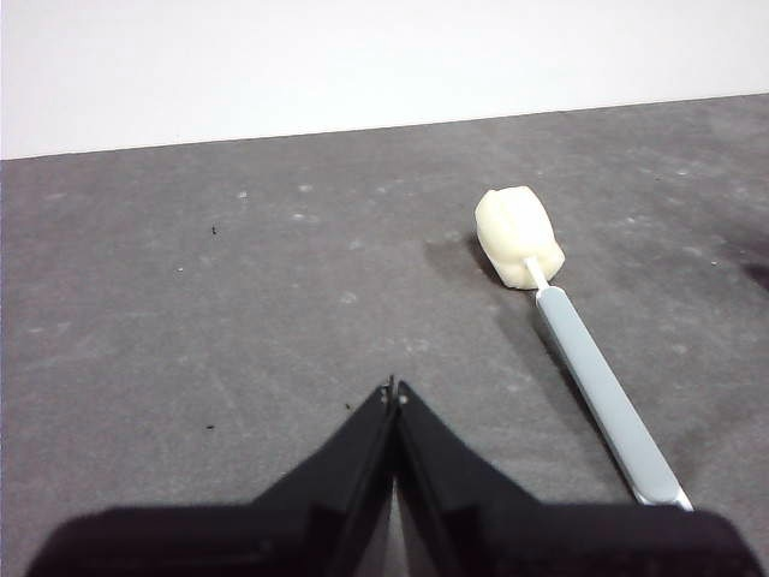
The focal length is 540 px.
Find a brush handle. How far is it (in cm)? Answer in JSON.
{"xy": [655, 486], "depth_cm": 24.1}
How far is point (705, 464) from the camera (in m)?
0.262
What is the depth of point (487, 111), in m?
0.787
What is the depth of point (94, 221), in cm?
50.3
